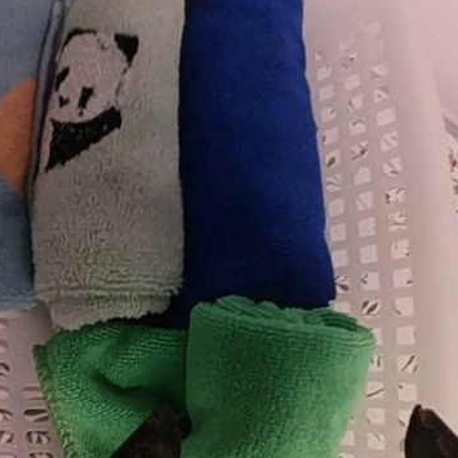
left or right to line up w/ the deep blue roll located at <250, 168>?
left
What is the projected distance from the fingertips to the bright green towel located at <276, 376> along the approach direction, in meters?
0.017 m
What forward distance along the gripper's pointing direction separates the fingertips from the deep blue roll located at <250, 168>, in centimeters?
8.0 cm
